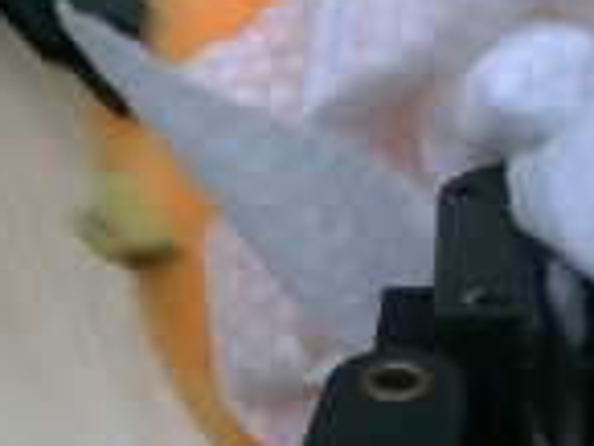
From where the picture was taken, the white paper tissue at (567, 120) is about 3.6in away.
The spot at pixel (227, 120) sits 3.8in from the camera.
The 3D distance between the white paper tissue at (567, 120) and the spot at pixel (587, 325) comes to 0.9in.
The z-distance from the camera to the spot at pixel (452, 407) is 2.6in.
